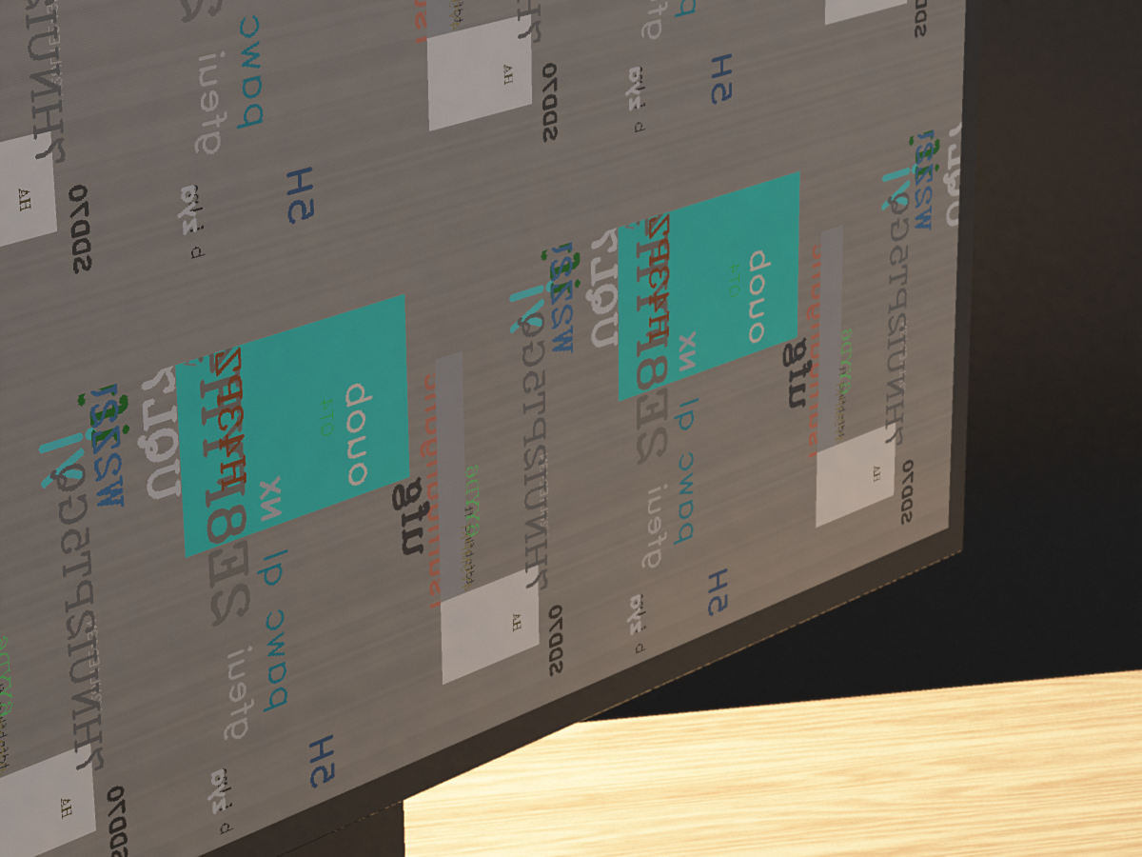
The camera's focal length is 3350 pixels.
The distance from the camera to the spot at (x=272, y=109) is 87.4 cm.
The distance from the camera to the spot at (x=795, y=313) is 105.1 cm.
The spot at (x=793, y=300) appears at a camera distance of 104.9 cm.
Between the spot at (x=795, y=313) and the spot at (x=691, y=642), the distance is 10.8 cm.
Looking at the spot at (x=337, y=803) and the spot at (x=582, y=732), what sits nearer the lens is the spot at (x=337, y=803).
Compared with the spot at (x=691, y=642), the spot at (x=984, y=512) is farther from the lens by 54.4 cm.
